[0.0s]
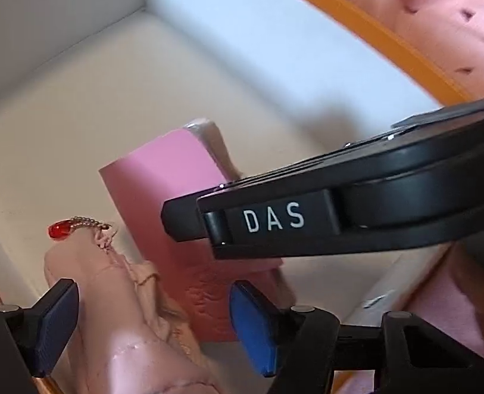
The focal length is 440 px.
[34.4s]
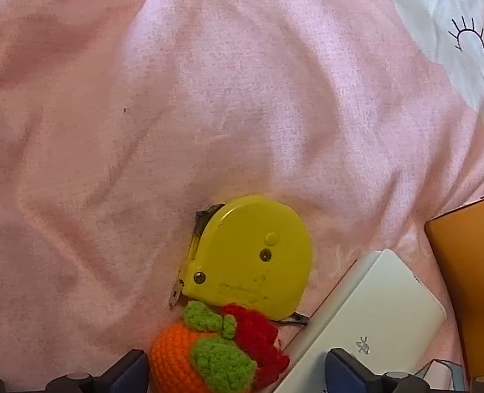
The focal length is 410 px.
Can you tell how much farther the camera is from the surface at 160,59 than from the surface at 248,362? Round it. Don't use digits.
Three centimetres
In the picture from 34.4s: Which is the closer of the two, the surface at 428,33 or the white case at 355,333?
The white case at 355,333
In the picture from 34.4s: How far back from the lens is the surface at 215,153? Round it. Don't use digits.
Eighteen centimetres
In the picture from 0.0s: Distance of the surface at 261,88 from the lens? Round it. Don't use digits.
Thirty-two centimetres
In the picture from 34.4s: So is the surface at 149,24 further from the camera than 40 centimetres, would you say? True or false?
False
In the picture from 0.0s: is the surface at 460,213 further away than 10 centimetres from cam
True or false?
False
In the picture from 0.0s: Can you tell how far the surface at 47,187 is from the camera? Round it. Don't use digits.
Twenty-seven centimetres
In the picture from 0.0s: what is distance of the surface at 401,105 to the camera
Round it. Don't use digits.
Twenty-three centimetres
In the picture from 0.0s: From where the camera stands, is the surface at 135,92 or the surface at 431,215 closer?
The surface at 431,215
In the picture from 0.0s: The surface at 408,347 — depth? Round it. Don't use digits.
Nine centimetres
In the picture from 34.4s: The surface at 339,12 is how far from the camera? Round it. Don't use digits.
Twenty-two centimetres
